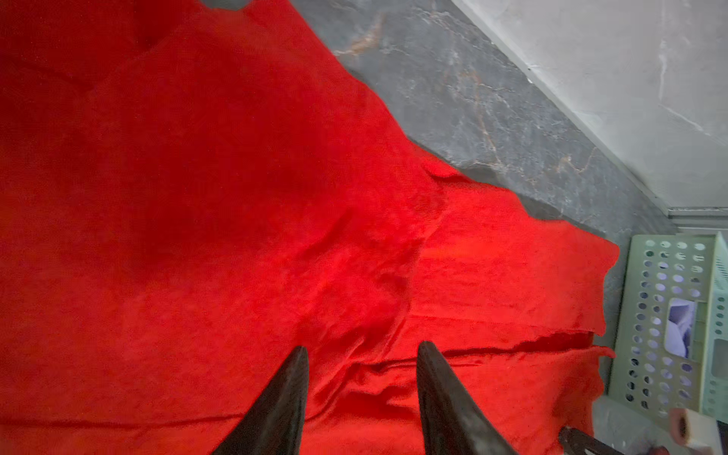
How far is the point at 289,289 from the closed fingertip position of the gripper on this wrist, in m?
0.06

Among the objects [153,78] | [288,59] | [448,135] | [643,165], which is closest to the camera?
[153,78]

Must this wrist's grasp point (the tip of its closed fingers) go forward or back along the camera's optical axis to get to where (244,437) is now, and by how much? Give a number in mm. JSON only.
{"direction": "back", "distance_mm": 36}

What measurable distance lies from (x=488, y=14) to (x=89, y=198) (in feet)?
1.02

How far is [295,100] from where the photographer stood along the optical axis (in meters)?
0.14

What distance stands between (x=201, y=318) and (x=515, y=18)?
337 mm

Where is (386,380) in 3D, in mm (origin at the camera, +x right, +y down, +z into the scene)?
(16, 106, 176)

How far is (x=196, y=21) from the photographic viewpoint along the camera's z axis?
0.378 feet

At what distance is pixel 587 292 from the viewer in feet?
1.03

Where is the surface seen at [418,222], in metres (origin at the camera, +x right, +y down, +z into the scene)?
(0.038, 0.003, 0.177)

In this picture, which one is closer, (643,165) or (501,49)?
(501,49)

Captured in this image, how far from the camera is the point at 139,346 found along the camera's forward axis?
4.42 inches

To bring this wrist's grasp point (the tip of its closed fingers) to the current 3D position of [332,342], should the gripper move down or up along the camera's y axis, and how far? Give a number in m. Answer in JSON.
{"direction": "down", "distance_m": 0.019}

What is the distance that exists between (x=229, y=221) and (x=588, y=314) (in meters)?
0.41

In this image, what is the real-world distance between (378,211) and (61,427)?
165 mm

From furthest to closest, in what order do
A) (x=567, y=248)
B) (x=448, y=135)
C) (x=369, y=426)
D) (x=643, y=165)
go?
(x=643, y=165)
(x=567, y=248)
(x=448, y=135)
(x=369, y=426)

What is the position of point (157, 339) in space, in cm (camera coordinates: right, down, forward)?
(-9.4, 5.2, 11.5)

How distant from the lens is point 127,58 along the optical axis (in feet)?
0.35

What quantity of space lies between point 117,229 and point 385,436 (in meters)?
0.20

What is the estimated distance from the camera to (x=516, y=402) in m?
0.26

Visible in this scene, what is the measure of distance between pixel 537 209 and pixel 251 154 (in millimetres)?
285

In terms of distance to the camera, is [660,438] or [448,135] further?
[660,438]

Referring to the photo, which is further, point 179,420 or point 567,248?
point 567,248

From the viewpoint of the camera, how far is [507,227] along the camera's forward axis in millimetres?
215

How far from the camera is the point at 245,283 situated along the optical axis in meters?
0.13

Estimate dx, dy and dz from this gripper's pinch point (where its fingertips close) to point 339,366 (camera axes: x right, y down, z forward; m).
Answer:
(-0.014, 0.032, 0.058)

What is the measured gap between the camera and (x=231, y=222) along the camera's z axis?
0.418ft
